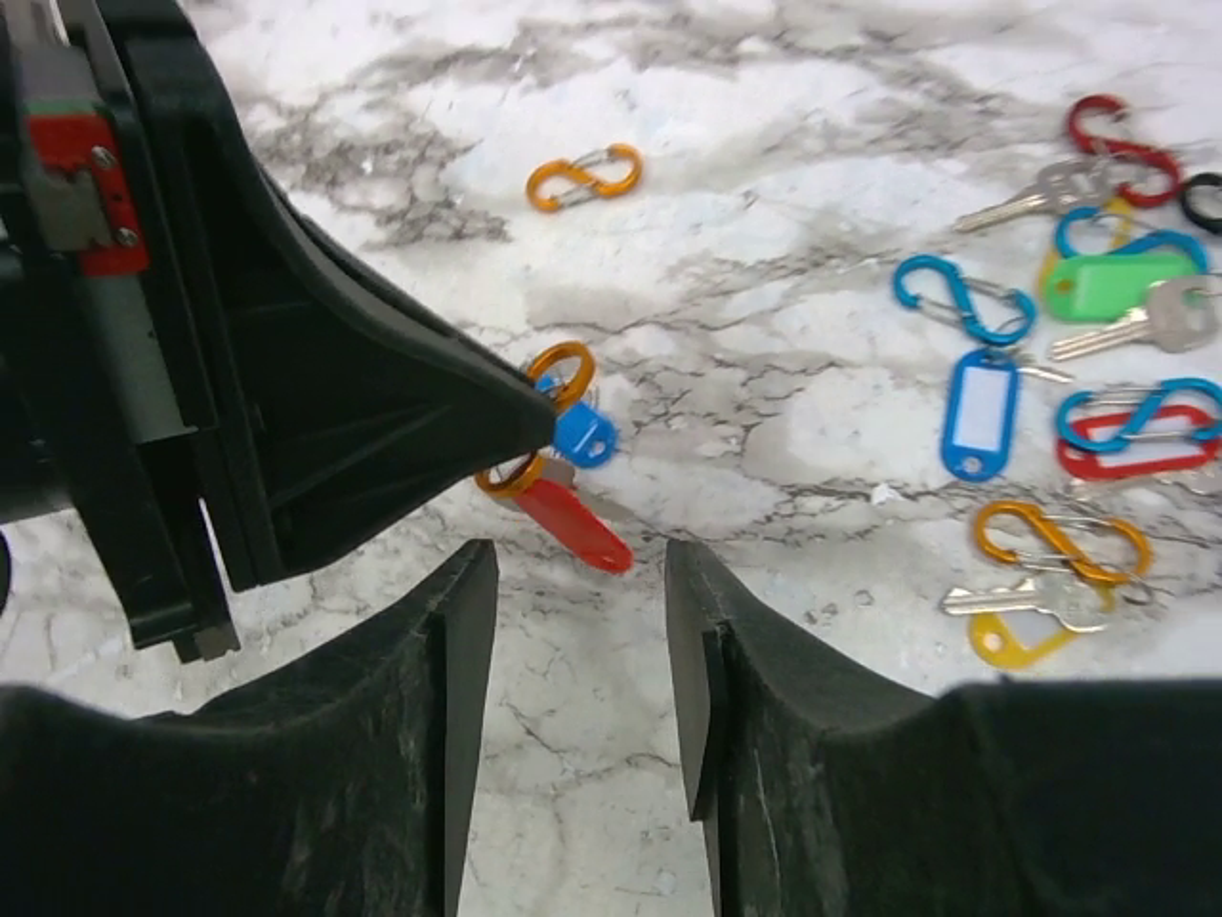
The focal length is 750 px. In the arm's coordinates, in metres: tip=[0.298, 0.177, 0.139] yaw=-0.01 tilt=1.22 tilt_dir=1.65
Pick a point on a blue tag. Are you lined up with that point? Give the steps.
Blue tag: at (982, 405)
Going straight down, the gripper lands at: (674, 625)
Offset right in the picture ≈ 0.112 m
Offset up in the picture ≈ 0.070 m
Picture right, in the arm's axes = (cos(yaw), sin(yaw)) = (cos(-0.01), sin(-0.01)) = (1.000, -0.010)
Picture up, in the arm's axes = (-sin(yaw), cos(yaw)) = (0.010, 1.000)
Move = offset right * picture right + offset up * picture up = 0.112 * (1.000, -0.010) + 0.070 * (0.010, 1.000) = (0.113, 0.069) m
Target = tip + move = (0.298, 0.177) + (0.113, 0.069) = (0.411, 0.246) m
Length of the move = sqrt(0.113^2 + 0.069^2) = 0.132 m
Lined up (within 0.02 m)? 0.132 >= 0.02, so no
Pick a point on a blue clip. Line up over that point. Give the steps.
Blue clip: at (961, 314)
Going straight down, the gripper lands at: (674, 625)
Offset right in the picture ≈ 0.110 m
Offset up in the picture ≈ 0.105 m
Picture right, in the arm's axes = (cos(yaw), sin(yaw)) = (cos(-0.01), sin(-0.01)) = (1.000, -0.010)
Picture up, in the arm's axes = (-sin(yaw), cos(yaw)) = (0.010, 1.000)
Move = offset right * picture right + offset up * picture up = 0.110 * (1.000, -0.010) + 0.105 * (0.010, 1.000) = (0.111, 0.104) m
Target = tip + move = (0.298, 0.177) + (0.111, 0.104) = (0.409, 0.281) m
Length of the move = sqrt(0.111^2 + 0.104^2) = 0.152 m
Lined up before moving (within 0.02 m)? 0.152 >= 0.02, so no
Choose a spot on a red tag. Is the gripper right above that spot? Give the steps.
Red tag: at (1156, 457)
Going straight down, the gripper lands at: (674, 625)
Offset right in the picture ≈ 0.163 m
Offset up in the picture ≈ 0.047 m
Picture right, in the arm's axes = (cos(yaw), sin(yaw)) = (cos(-0.01), sin(-0.01)) = (1.000, -0.010)
Picture up, in the arm's axes = (-sin(yaw), cos(yaw)) = (0.010, 1.000)
Move = offset right * picture right + offset up * picture up = 0.163 * (1.000, -0.010) + 0.047 * (0.010, 1.000) = (0.163, 0.045) m
Target = tip + move = (0.298, 0.177) + (0.163, 0.045) = (0.461, 0.222) m
Length of the move = sqrt(0.163^2 + 0.045^2) = 0.169 m
Lined up (within 0.02 m)? 0.169 >= 0.02, so no
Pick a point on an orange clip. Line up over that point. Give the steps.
Orange clip: at (592, 186)
Going straight down, the gripper lands at: (674, 625)
Offset right in the picture ≈ -0.027 m
Offset up in the picture ≈ 0.185 m
Picture right, in the arm's axes = (cos(yaw), sin(yaw)) = (cos(-0.01), sin(-0.01)) = (1.000, -0.010)
Picture up, in the arm's axes = (-sin(yaw), cos(yaw)) = (0.010, 1.000)
Move = offset right * picture right + offset up * picture up = -0.027 * (1.000, -0.010) + 0.185 * (0.010, 1.000) = (-0.025, 0.185) m
Target = tip + move = (0.298, 0.177) + (-0.025, 0.185) = (0.273, 0.362) m
Length of the move = sqrt((-0.025)^2 + 0.185^2) = 0.187 m
Lined up before moving (within 0.02 m)? 0.187 >= 0.02, so no
